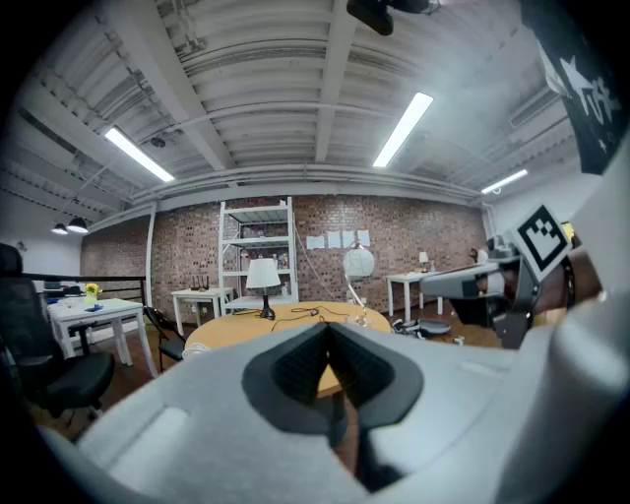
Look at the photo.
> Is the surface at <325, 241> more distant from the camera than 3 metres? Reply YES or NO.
NO.
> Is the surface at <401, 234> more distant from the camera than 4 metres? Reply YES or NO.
NO.
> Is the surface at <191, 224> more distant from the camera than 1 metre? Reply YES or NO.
YES.
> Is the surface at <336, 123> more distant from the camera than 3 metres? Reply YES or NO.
NO.
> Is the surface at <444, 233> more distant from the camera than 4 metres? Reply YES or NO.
NO.
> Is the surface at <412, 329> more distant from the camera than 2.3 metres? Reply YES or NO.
NO.
